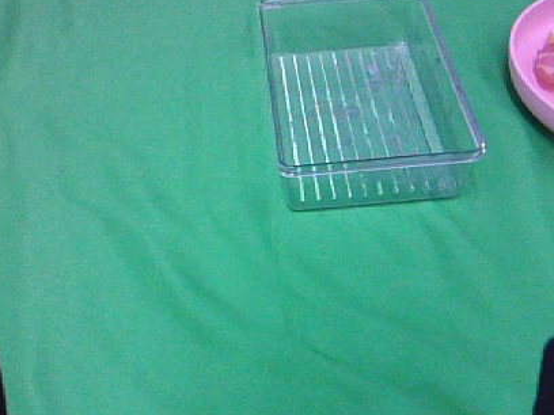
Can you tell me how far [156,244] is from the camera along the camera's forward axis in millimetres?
446

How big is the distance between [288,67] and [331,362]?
271 millimetres

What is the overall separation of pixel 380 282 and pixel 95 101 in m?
0.275

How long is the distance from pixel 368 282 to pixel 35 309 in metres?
0.208

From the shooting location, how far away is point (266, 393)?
37.8cm

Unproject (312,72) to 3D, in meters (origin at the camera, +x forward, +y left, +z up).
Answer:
(0.557, -0.030, 0.112)

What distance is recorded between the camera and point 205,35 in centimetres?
59.1

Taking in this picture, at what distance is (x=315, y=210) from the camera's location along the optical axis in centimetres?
46.2

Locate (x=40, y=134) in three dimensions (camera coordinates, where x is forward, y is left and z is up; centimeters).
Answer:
(51.5, 18.2, 5.6)

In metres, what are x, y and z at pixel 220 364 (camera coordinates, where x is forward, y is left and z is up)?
(0.390, 0.033, -0.091)

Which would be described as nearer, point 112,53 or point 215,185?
point 215,185

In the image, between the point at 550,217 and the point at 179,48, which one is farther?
the point at 179,48

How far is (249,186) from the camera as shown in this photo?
18.80 inches

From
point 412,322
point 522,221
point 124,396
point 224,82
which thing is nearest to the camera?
point 124,396

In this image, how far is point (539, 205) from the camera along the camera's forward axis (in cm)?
46.1

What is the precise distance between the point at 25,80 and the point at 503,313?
1.353 feet

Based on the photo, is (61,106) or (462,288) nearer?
(462,288)

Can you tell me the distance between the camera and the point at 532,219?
0.455 metres

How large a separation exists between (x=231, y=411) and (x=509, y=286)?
0.618 ft

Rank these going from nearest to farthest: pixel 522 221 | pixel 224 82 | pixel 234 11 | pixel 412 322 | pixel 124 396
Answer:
pixel 124 396
pixel 412 322
pixel 522 221
pixel 224 82
pixel 234 11

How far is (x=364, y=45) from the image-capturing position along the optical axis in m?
0.578

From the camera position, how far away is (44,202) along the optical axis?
47.1 centimetres

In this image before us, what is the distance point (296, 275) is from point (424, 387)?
0.339ft
